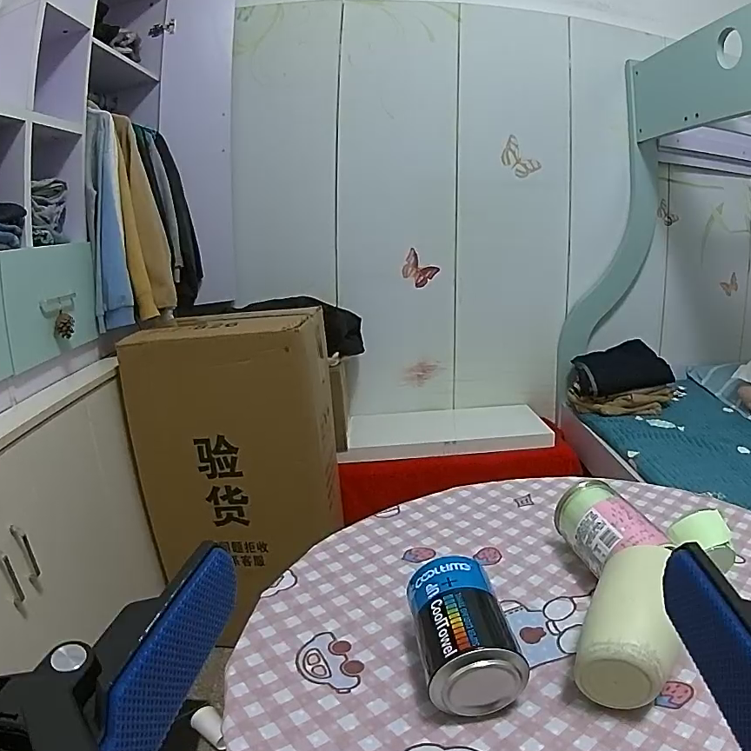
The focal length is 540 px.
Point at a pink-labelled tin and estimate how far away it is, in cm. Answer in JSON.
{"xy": [607, 524], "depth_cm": 43.6}
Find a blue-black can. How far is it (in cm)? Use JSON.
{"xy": [465, 637], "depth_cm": 30.9}
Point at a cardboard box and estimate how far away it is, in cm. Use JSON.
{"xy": [228, 433], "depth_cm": 109.5}
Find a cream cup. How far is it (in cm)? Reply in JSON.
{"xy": [624, 637], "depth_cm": 29.6}
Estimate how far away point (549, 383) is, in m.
1.954
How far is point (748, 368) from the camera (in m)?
1.653
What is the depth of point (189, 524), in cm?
115.5
